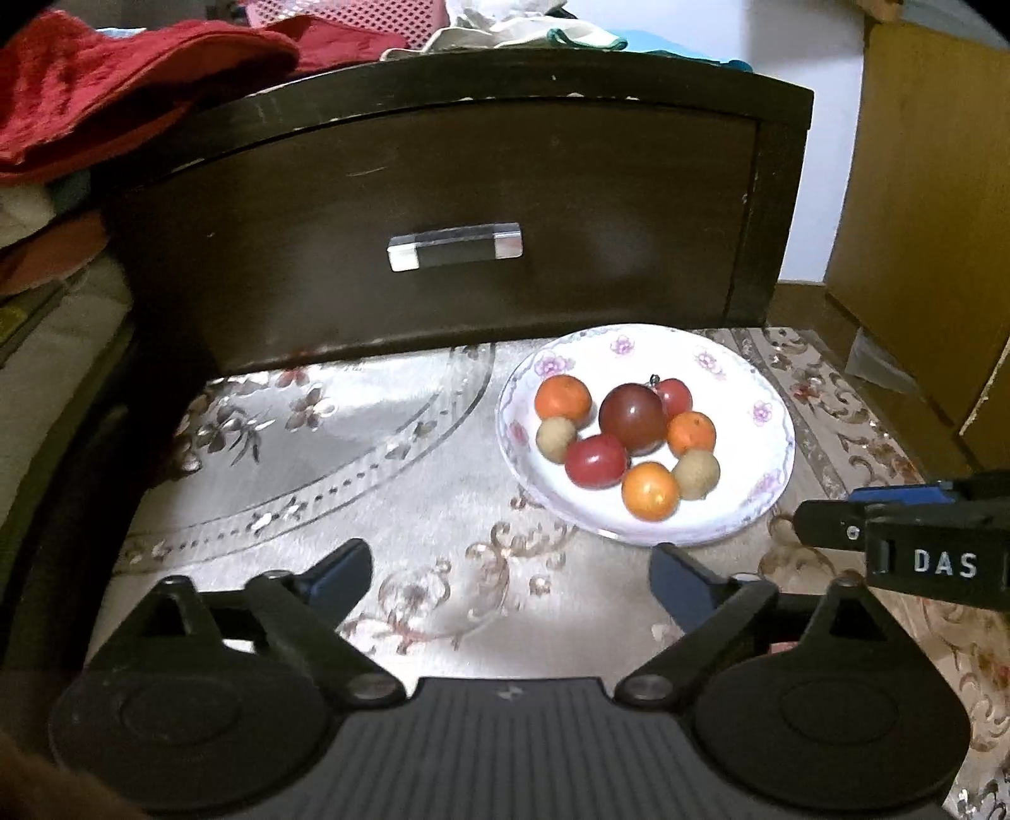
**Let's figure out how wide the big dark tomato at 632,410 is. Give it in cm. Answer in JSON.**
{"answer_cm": 4.4}

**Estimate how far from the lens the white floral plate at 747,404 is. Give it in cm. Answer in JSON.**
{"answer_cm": 28.3}

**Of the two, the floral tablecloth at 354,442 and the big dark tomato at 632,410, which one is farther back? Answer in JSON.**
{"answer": "floral tablecloth"}

